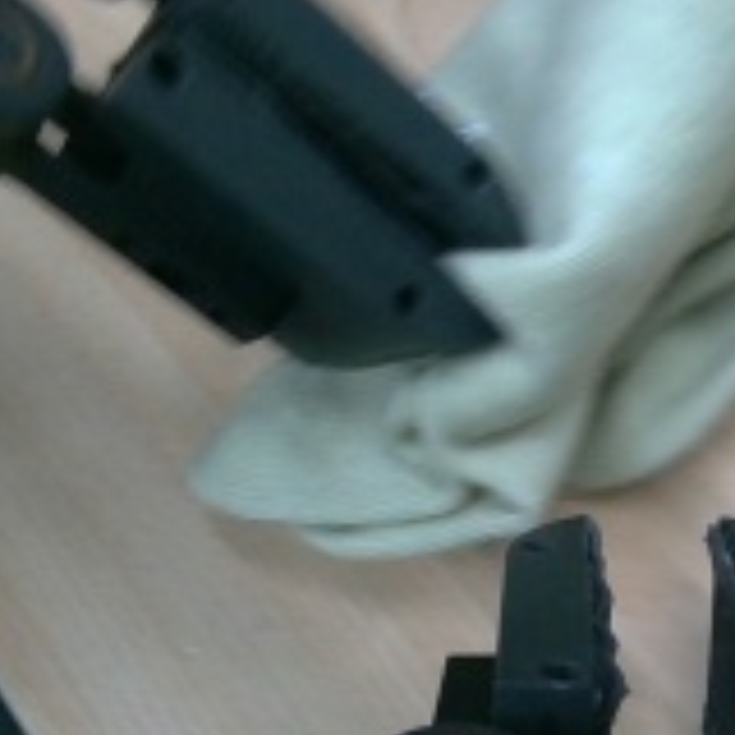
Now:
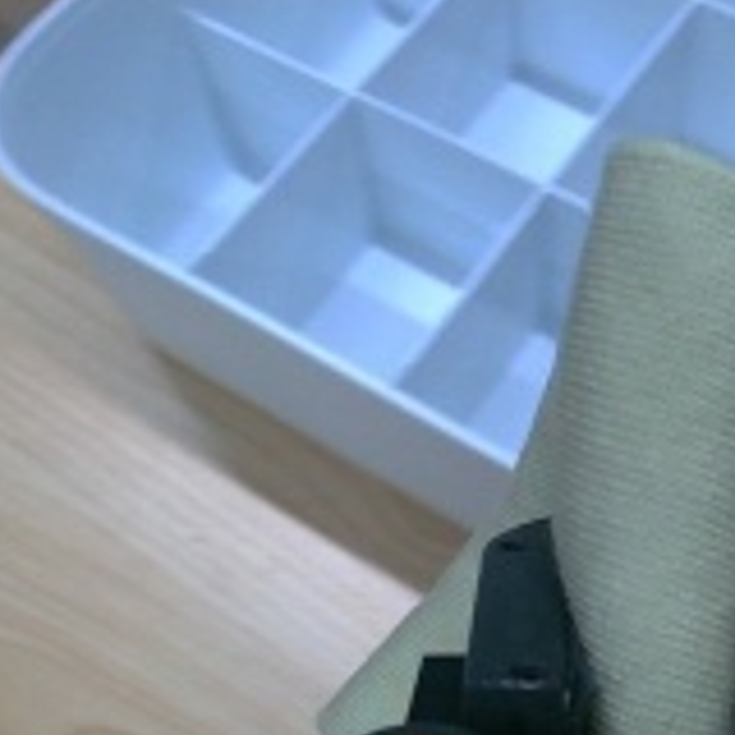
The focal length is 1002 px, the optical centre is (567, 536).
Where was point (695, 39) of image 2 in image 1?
out of view
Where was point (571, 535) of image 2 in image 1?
moved
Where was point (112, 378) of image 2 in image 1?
out of view
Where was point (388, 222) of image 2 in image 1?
out of view
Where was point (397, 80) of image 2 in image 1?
out of view
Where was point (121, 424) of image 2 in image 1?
out of view
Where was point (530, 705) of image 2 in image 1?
on the gripper
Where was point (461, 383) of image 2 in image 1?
out of view
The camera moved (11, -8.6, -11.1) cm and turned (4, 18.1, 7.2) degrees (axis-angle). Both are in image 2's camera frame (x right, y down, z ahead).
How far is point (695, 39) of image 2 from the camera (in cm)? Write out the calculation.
In image 1: out of view, so can't triangulate
Depth ≈ 28.7 cm
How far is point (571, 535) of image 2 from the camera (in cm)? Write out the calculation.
In image 1: it moved, so can't triangulate
Depth ≈ 9.0 cm
